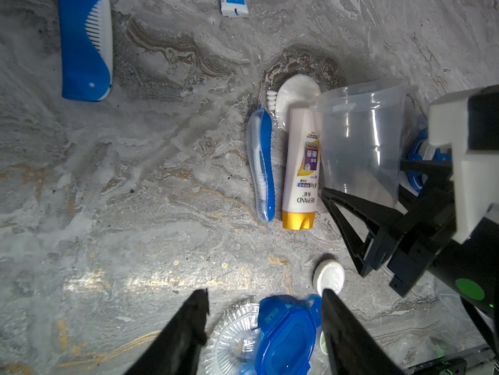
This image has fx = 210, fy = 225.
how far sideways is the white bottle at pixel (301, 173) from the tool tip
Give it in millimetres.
right by 39 millimetres
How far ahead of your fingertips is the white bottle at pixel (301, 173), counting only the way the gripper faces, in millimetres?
141 millimetres
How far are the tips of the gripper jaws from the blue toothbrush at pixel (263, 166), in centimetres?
13.2 centimetres
